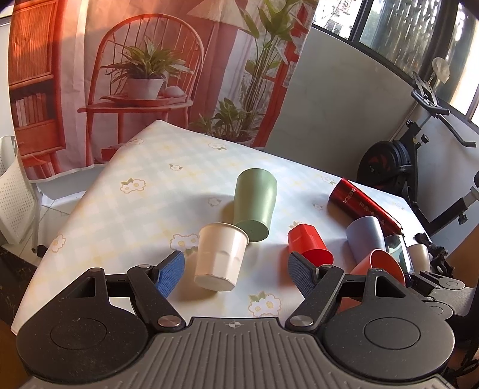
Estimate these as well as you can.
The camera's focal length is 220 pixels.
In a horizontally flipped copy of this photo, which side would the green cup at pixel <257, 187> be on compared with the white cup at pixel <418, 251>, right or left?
Right.
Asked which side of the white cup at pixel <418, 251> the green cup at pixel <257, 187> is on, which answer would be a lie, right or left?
Right.
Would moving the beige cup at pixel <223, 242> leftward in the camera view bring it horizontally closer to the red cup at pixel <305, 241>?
No.
